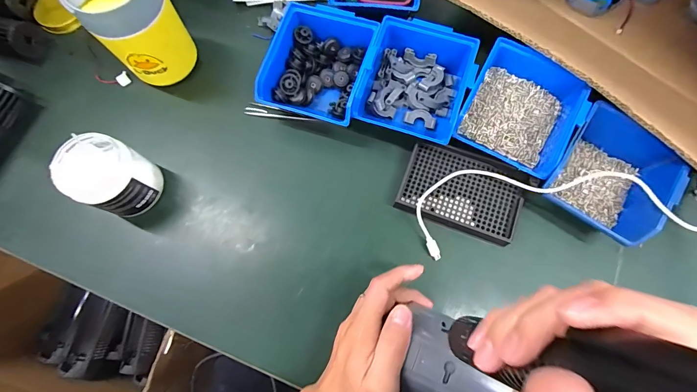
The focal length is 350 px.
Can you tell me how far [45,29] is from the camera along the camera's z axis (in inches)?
19.74

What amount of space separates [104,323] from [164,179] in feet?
2.34

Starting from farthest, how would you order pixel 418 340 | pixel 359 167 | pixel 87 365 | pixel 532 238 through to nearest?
pixel 87 365
pixel 359 167
pixel 532 238
pixel 418 340

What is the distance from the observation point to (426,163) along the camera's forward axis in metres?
0.42

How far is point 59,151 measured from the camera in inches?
14.31

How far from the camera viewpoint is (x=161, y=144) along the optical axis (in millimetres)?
482

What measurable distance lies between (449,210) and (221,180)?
0.29 meters

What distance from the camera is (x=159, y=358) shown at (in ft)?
1.89

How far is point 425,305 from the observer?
0.36m

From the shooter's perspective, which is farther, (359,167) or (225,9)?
(225,9)

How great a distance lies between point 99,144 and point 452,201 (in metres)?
0.41

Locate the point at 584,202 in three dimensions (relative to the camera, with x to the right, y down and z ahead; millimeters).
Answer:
(272, 7, 403)

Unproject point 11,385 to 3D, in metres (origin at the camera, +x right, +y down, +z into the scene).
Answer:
(-0.685, 0.386, 0.709)

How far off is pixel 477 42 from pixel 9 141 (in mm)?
598

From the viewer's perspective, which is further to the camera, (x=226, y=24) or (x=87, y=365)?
(x=87, y=365)

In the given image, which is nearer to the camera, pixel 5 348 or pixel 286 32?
pixel 286 32

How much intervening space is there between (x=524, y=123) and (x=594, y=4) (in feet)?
0.58

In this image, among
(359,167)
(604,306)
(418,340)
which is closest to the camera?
(604,306)

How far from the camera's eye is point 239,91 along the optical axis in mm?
505

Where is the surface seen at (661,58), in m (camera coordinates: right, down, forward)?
(0.388, -0.171, 0.433)

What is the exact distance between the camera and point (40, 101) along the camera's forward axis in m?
0.48

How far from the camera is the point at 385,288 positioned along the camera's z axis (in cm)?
32.3

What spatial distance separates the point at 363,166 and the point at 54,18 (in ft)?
1.76
